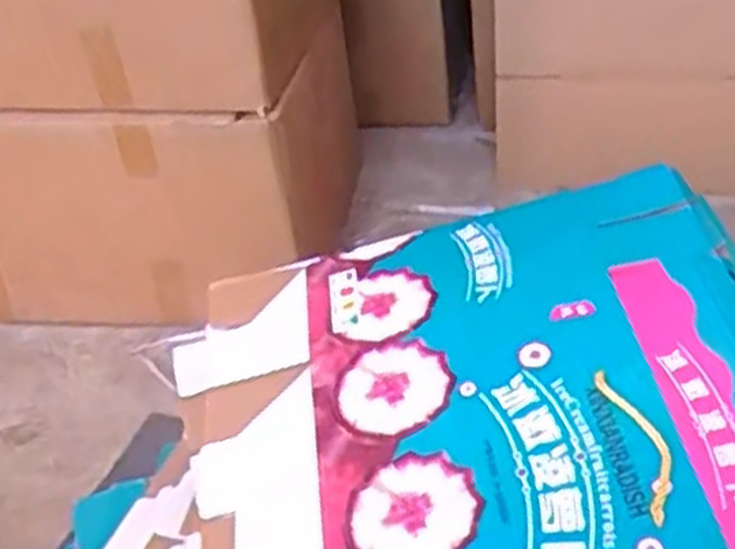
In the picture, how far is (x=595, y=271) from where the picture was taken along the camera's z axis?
831 millimetres

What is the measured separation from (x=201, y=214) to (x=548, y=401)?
681 millimetres

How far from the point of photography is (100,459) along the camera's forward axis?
114.6 centimetres

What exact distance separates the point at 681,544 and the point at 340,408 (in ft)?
0.937

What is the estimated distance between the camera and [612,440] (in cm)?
70.2

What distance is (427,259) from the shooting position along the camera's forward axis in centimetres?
90.0

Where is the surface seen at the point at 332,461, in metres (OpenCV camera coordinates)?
(-0.026, 0.142, 0.766)

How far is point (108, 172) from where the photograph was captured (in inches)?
49.39

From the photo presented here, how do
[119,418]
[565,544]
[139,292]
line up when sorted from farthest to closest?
[139,292], [119,418], [565,544]

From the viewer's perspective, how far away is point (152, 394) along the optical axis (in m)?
1.208

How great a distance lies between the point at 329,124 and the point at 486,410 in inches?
26.01

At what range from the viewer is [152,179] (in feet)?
4.068

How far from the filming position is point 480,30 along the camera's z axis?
1613mm

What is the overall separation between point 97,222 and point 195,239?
13.2cm

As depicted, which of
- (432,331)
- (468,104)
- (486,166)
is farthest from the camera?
(468,104)

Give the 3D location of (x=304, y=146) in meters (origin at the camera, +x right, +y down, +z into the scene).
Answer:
(-0.078, -0.161, 1.230)

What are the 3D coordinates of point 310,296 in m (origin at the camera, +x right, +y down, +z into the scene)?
(-0.051, 0.019, 0.899)

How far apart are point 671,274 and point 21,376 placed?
851 mm

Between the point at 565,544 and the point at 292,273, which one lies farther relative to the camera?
the point at 292,273

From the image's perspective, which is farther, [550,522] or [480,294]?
[480,294]

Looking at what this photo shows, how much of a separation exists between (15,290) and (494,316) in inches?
33.52

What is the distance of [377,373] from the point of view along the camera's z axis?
81.7 centimetres

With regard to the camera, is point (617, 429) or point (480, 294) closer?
point (617, 429)
